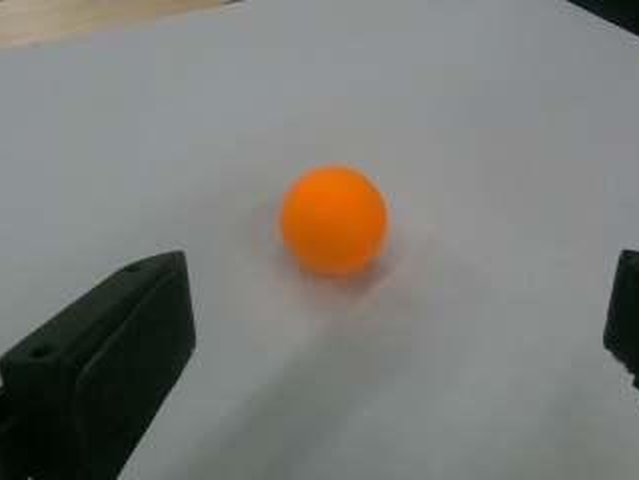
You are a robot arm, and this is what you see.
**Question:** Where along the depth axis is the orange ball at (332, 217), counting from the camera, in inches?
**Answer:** About 5.8 in.

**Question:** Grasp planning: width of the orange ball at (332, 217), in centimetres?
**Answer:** About 3.8 cm.

